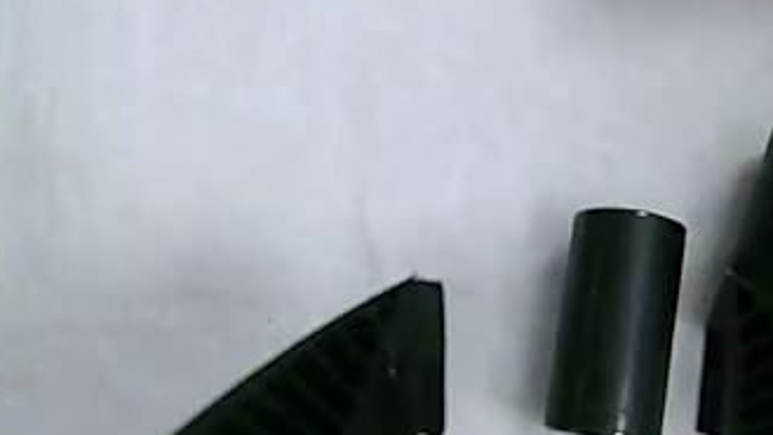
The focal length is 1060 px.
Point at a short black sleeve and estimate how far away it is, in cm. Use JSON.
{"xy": [616, 325], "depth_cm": 15.6}
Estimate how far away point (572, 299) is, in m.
0.160
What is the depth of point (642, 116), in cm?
17.8
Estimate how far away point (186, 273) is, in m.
0.180
